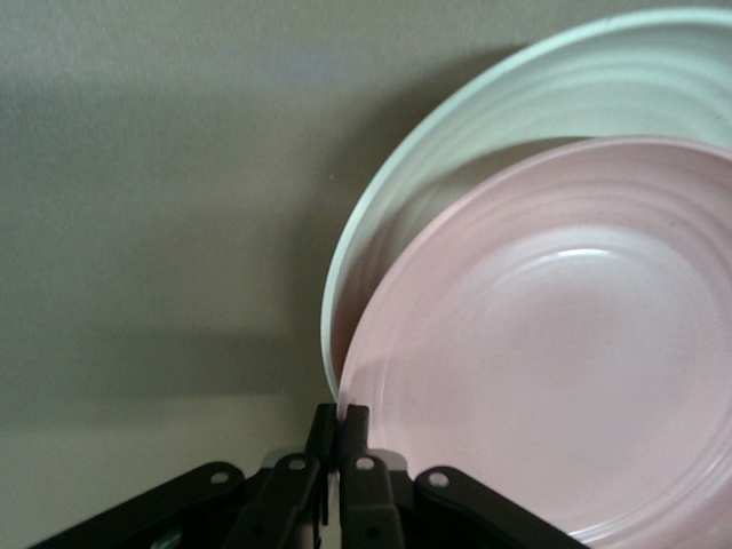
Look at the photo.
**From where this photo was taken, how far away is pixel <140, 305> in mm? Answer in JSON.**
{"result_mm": 178}

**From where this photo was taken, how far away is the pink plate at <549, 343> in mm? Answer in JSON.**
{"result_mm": 186}

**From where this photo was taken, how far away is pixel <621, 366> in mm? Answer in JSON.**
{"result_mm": 191}

